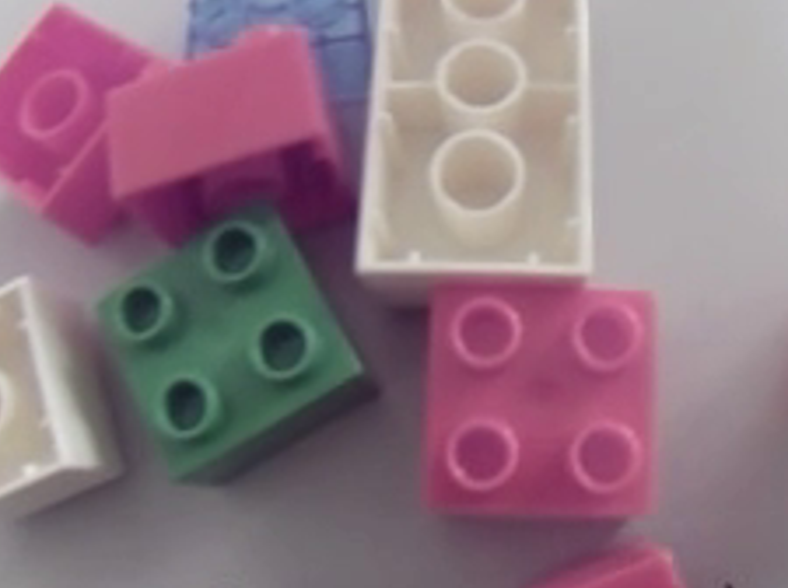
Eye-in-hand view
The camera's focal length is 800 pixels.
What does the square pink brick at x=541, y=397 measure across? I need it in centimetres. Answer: about 3.1 centimetres
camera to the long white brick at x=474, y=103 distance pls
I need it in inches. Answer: about 4.5 inches
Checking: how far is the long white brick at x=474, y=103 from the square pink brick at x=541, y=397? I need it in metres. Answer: about 0.046 metres
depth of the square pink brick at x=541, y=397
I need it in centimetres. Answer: about 10.5 centimetres
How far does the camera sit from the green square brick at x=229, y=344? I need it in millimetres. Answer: about 109 millimetres
